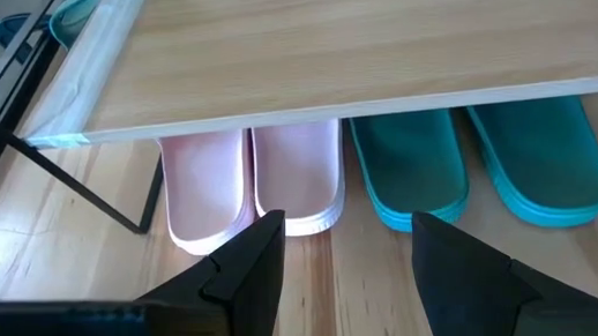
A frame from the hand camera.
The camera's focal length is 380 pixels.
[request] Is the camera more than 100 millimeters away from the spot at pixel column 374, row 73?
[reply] Yes
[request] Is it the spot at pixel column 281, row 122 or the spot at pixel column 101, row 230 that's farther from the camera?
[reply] The spot at pixel column 101, row 230
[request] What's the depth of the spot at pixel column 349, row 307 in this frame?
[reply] 286 millimeters
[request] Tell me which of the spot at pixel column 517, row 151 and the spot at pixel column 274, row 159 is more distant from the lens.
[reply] The spot at pixel column 274, row 159
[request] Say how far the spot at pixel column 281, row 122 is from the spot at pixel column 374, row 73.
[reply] 62 millimeters
